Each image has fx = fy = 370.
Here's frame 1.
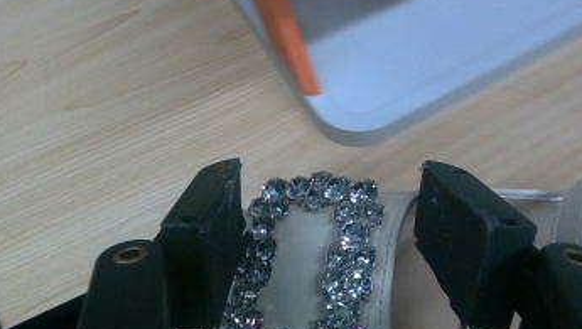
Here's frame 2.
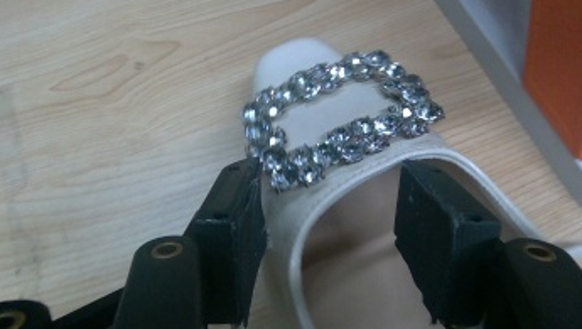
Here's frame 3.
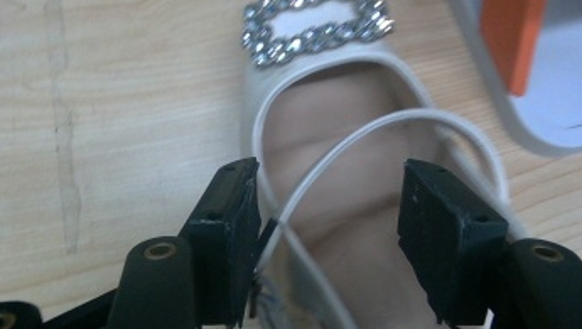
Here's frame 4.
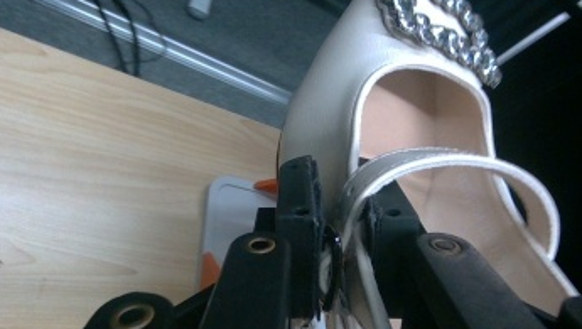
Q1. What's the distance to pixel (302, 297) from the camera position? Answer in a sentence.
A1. It's roughly 7.7cm from the lens.

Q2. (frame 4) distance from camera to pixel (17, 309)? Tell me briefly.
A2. Around 25.2cm.

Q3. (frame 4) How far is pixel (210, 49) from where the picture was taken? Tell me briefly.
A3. Somewhere near 129.4cm.

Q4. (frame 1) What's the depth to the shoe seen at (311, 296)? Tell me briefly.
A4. Roughly 10.0cm from the viewpoint.

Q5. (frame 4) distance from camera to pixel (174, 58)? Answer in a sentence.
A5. It's 119.7cm away.

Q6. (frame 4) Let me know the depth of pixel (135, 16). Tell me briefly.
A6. Depth: 118.8cm.

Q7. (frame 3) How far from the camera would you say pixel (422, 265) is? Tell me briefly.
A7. 8.9cm or so.

